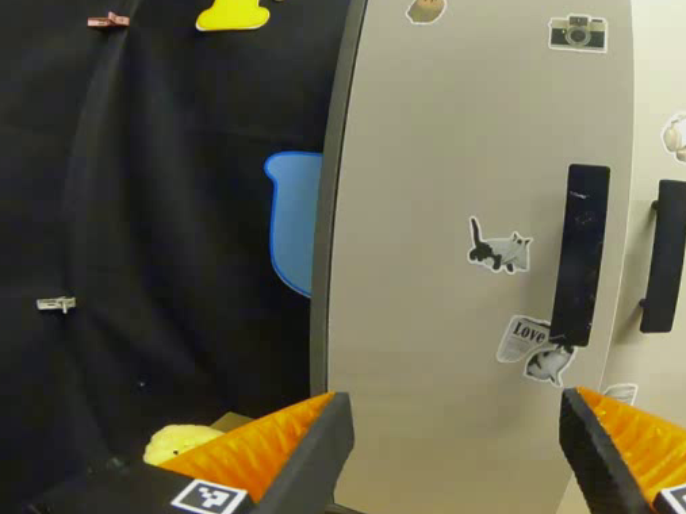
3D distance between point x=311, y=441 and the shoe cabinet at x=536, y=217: 235 mm
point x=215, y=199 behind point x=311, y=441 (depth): 728 mm
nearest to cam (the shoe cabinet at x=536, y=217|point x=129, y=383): the shoe cabinet at x=536, y=217
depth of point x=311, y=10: 770 mm
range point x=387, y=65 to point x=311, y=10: 604 mm
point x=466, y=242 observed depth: 309 mm
